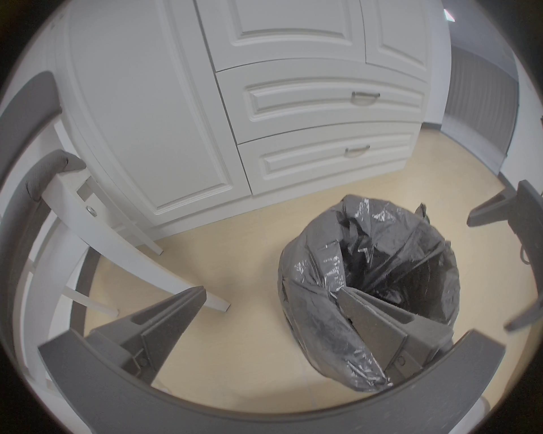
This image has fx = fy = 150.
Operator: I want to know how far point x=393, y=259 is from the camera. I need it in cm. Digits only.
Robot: 18.0
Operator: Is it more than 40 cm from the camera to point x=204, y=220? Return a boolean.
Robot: true
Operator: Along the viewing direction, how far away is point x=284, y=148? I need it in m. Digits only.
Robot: 0.398
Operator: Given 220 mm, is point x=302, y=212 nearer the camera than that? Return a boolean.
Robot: false
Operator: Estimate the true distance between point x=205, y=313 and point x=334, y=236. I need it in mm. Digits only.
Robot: 394
